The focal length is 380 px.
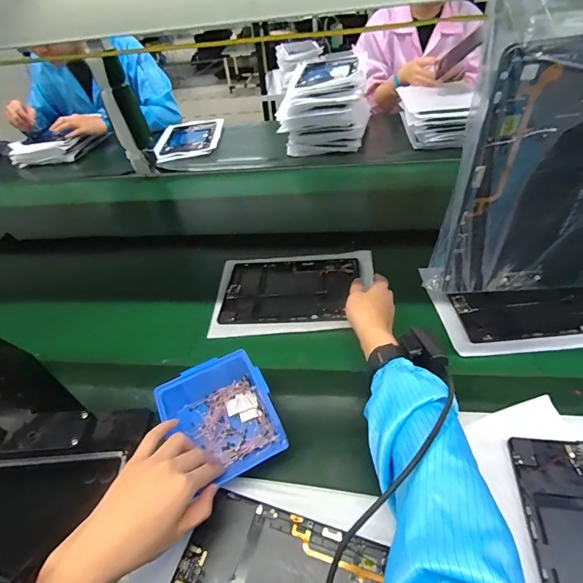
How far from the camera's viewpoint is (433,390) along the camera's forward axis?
1.173 ft

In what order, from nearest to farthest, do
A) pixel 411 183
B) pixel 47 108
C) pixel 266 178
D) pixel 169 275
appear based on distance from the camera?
pixel 169 275, pixel 411 183, pixel 266 178, pixel 47 108

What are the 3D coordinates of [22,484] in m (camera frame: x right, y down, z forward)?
(-0.319, 0.229, 0.447)

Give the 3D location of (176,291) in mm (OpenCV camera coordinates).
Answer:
(-249, -1, 820)

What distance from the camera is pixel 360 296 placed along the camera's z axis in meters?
0.519

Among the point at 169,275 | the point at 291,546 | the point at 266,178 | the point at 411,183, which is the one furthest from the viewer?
the point at 266,178

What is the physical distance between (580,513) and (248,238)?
2.222ft

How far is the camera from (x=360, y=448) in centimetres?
45.1

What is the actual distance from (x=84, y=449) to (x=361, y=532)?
1.129 ft

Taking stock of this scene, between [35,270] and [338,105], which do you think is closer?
[35,270]

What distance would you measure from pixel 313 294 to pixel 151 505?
39.2cm

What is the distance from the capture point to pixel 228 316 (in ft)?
2.048

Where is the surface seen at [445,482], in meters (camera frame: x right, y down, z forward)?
(0.113, 0.140, 0.275)

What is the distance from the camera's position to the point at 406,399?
0.350m

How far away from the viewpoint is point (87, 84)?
49.88 inches

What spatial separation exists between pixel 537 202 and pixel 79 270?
0.856 meters

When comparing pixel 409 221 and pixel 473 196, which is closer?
pixel 473 196

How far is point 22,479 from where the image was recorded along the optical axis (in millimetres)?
450

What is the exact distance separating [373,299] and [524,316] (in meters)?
0.242

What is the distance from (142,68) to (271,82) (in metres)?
0.993

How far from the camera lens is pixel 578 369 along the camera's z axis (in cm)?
49.4

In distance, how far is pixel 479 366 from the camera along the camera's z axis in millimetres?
517

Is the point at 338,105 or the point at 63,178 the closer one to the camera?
the point at 338,105
